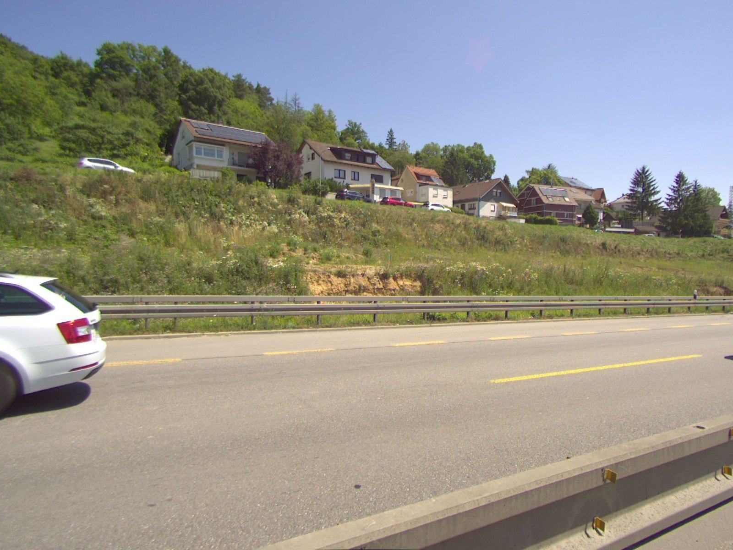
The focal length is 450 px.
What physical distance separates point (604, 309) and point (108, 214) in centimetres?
2603

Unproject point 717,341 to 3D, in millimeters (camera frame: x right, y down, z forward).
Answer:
(8843, 1604, 11221)

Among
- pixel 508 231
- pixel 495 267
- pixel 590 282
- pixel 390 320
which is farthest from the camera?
pixel 508 231

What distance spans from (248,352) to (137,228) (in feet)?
66.3

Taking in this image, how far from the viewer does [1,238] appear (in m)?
20.8

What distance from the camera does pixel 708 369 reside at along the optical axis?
7.68 metres

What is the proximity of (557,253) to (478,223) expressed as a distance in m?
12.9

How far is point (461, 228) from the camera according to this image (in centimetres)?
4927

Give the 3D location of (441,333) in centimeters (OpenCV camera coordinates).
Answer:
(199, 149, 1191)

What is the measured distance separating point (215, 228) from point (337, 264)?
36.4ft

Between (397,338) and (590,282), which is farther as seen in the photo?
(590,282)

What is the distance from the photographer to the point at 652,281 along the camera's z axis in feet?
103

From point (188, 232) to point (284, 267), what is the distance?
40.6 feet

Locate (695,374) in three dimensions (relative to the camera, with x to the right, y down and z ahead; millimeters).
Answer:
(5357, 1549, 7254)

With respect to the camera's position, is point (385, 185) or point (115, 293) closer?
point (115, 293)

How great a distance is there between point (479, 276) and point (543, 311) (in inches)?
159

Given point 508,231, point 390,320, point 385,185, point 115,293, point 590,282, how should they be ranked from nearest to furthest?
1. point 115,293
2. point 390,320
3. point 590,282
4. point 508,231
5. point 385,185

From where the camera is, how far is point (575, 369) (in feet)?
24.1

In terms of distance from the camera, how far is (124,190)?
28.3 meters

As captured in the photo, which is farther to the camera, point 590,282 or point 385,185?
point 385,185

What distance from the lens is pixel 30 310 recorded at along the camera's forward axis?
4.80 m

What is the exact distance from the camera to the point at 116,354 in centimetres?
510

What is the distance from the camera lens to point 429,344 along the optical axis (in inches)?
393
